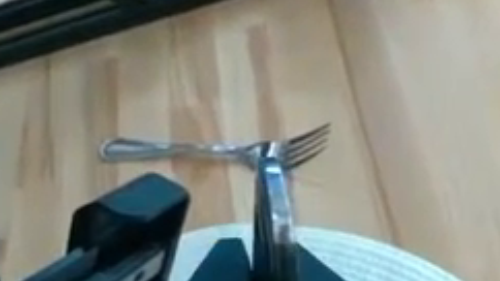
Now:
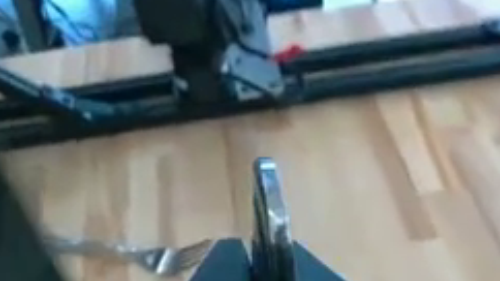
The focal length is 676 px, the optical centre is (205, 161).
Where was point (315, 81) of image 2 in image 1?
out of view
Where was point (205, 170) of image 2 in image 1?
[307, 38]
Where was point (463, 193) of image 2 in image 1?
out of view
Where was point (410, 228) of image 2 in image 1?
out of view
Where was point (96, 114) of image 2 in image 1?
out of view
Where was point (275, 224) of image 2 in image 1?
moved
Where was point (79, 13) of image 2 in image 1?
out of view
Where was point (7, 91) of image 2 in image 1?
out of view
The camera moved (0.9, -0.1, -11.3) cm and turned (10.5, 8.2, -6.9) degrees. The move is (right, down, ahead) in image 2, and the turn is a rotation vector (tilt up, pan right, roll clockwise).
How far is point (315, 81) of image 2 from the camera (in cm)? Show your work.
Match in image 1: out of view, so can't triangulate
Depth ≈ 71.4 cm
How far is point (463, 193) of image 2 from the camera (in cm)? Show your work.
Match in image 1: out of view, so can't triangulate
Depth ≈ 59.3 cm
